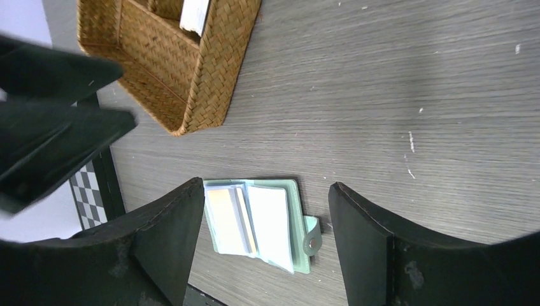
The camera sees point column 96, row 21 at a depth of 39.6 centimeters.
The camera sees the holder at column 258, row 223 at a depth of 32.2 centimeters.
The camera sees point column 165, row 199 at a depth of 11.0 centimeters.
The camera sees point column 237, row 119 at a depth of 32.1 centimeters.
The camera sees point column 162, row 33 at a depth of 36.6 centimeters.
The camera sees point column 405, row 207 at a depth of 22.9 centimeters.
